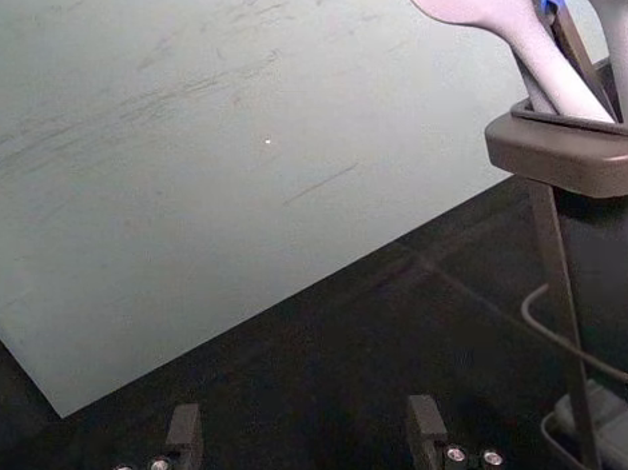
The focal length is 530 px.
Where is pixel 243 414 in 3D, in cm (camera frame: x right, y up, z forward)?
(-5.8, -14.8, 44.0)

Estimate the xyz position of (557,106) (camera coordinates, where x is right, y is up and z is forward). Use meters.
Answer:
(0.102, 0.054, 0.223)

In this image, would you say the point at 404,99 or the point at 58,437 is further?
the point at 404,99

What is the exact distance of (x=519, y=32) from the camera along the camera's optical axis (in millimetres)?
208

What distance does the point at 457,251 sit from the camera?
52.7 cm

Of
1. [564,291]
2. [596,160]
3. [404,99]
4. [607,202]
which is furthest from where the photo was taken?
[404,99]

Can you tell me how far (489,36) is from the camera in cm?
77.9

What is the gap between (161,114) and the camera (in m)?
0.629

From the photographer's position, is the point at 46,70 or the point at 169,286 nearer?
the point at 46,70

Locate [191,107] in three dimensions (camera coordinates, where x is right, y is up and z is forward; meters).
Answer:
(-0.152, 0.159, 0.641)

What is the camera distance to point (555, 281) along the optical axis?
281mm

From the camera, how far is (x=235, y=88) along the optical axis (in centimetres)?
65.5

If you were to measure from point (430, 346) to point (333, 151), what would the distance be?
36.3 centimetres

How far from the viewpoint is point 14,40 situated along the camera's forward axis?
54.3 centimetres

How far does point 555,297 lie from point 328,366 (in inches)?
8.66

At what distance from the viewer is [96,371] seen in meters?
0.701

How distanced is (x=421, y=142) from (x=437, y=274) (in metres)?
0.331

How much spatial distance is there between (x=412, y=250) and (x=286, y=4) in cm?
34.9

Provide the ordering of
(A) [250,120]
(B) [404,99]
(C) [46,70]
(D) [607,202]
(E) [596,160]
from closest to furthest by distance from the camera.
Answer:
(E) [596,160]
(D) [607,202]
(C) [46,70]
(A) [250,120]
(B) [404,99]

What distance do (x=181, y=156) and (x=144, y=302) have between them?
0.202 meters

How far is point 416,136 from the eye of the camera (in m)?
0.783

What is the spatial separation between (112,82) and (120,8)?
83mm

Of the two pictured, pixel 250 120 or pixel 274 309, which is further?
pixel 250 120
